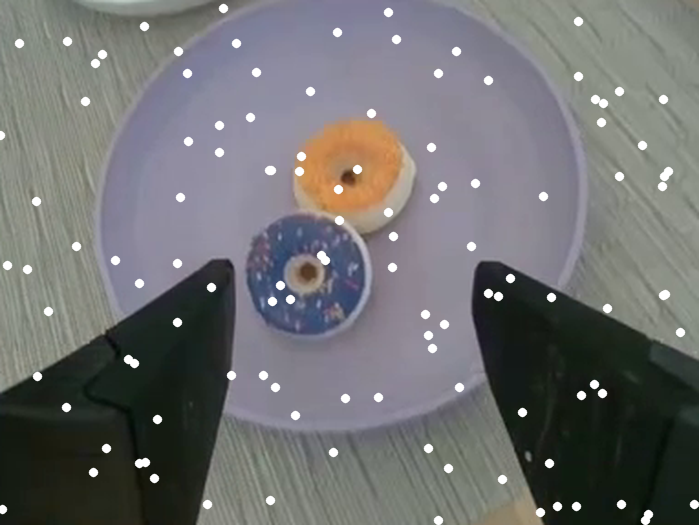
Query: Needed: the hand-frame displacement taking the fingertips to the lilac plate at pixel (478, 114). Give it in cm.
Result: 7 centimetres right, 0 centimetres up, 16 centimetres forward
